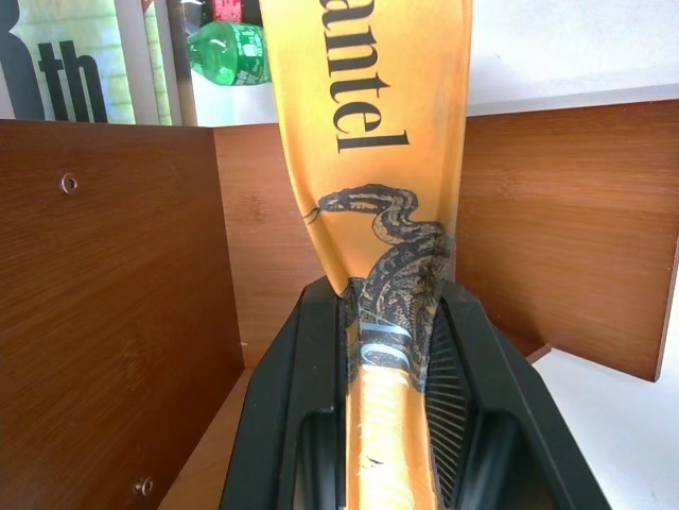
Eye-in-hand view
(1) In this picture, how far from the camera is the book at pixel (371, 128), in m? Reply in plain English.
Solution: Roughly 0.072 m from the viewpoint.
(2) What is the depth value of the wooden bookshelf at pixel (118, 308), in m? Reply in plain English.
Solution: Maybe 0.184 m.
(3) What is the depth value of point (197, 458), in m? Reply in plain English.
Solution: Roughly 0.232 m from the viewpoint.
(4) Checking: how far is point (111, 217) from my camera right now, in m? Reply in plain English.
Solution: 0.179 m from the camera.
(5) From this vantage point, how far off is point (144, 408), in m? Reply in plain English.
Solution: Its depth is about 0.201 m.
